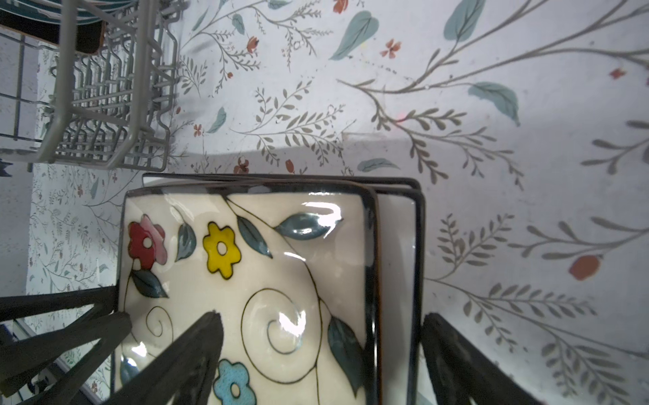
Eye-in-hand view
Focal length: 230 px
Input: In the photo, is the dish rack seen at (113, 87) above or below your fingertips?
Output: above
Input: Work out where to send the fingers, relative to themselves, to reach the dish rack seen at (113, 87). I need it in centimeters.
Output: left 26.6, then up 7.4, then forward 26.2
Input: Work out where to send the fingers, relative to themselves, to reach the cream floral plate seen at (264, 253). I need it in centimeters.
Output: left 3.1, then up 0.4, then forward 3.9
